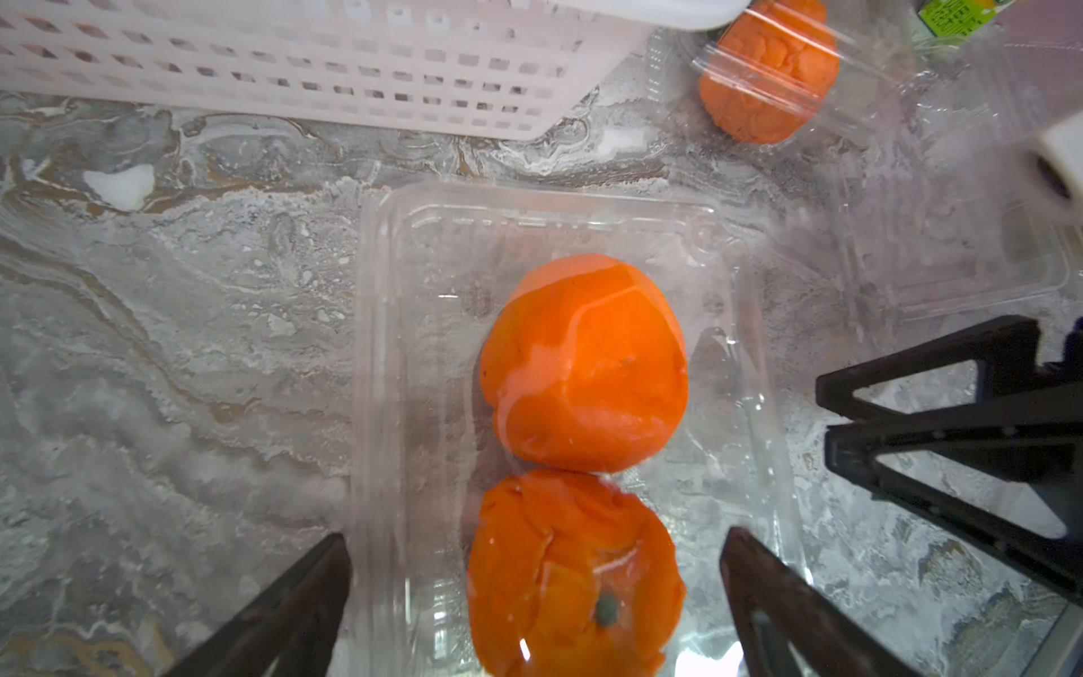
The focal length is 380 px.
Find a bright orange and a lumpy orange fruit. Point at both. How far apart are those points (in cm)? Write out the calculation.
Bright orange: at (573, 588), depth ≈ 10.2 cm
Lumpy orange fruit: at (753, 121), depth ≈ 21.5 cm
Difference in the image plane ≈ 20.9 cm
Depth difference = 21.5 − 10.2 = 11.3 cm
Distance = √(difference in the image plane² + depth difference²) = √(20.9² + 11.3²) = 23.8 cm
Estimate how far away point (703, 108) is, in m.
0.243
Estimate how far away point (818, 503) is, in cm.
20.6
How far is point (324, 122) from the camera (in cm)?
17.4
